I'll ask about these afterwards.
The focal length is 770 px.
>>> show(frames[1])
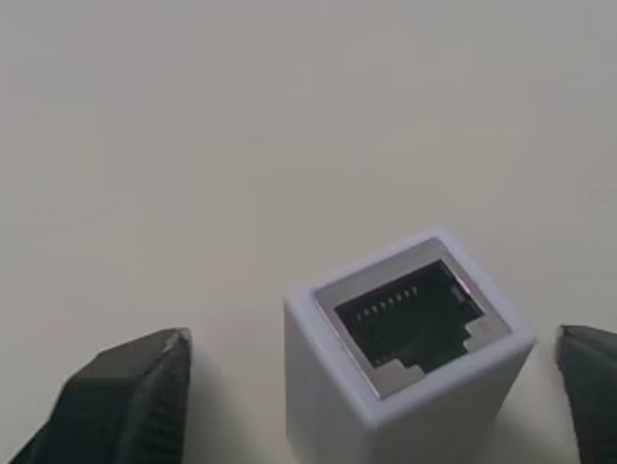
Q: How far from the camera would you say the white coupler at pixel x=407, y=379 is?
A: 7.9 centimetres
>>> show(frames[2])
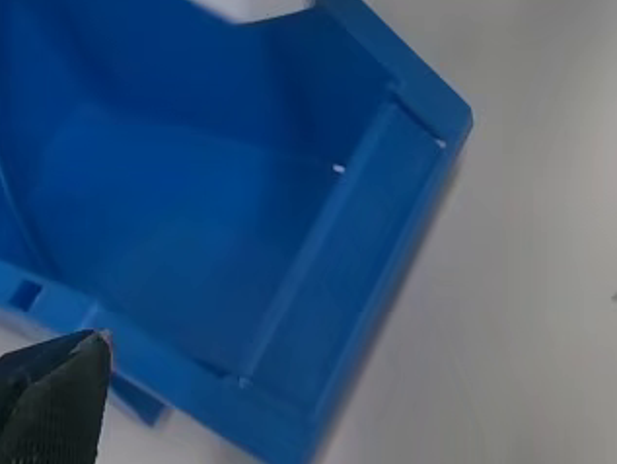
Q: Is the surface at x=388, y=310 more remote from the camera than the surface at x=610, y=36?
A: nope
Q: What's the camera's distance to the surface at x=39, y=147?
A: 30.2 centimetres
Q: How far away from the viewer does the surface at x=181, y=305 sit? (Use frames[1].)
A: 11.4 centimetres
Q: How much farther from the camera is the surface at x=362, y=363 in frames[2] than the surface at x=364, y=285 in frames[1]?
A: 14.4 centimetres
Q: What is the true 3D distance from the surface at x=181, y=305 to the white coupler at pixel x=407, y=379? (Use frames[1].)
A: 4.5 centimetres
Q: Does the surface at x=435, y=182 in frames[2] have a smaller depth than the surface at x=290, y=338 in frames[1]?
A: nope
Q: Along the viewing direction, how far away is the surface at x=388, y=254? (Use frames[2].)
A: 20.8 centimetres
